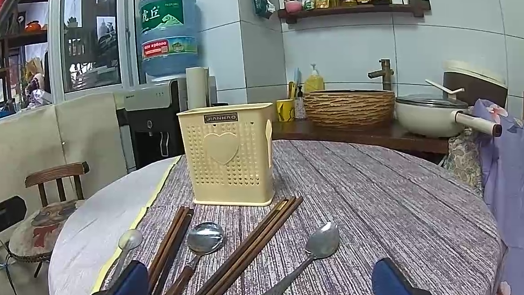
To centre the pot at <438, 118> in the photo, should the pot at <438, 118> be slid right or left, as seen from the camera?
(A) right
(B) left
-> B
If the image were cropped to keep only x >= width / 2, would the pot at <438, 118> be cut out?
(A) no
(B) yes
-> A
